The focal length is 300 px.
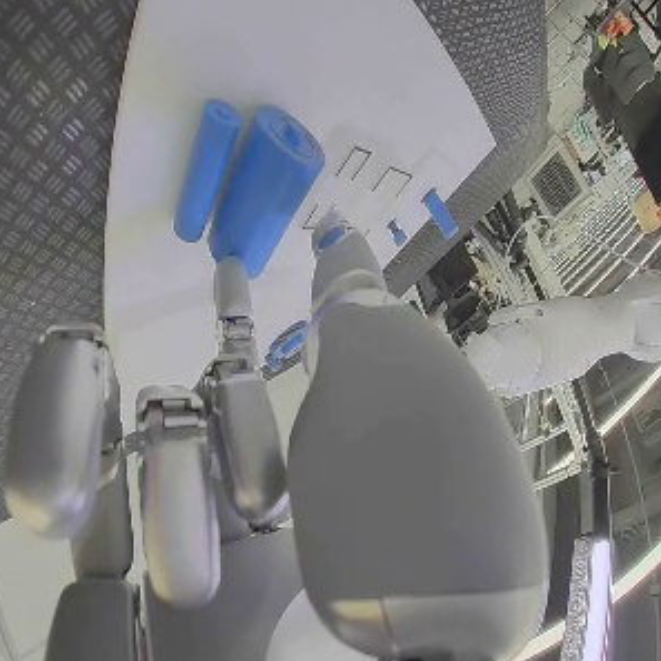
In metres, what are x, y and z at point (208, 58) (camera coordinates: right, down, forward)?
(-0.038, -0.074, 0.080)

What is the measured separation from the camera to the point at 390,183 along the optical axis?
0.636 feet

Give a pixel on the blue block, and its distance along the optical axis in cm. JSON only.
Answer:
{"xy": [252, 174], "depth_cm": 10.4}

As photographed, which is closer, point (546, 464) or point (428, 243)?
point (428, 243)

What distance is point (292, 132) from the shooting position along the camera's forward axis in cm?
10.6

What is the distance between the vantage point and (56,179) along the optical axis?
72mm

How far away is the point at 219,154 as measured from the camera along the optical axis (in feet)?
0.311

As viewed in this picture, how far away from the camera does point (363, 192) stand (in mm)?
189

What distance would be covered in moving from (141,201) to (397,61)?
0.135 m

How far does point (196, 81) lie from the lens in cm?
8.3

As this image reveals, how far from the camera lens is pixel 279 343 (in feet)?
1.246

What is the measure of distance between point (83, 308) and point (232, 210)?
0.092m

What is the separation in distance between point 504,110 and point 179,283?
33.3 centimetres

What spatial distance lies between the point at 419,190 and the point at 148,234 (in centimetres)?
24.7

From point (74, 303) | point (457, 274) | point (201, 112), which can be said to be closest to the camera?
point (201, 112)

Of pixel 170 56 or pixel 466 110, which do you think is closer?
pixel 170 56

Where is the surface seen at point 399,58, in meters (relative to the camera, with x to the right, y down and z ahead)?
(0.038, -0.113, 0.133)

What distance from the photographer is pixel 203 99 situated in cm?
9.0
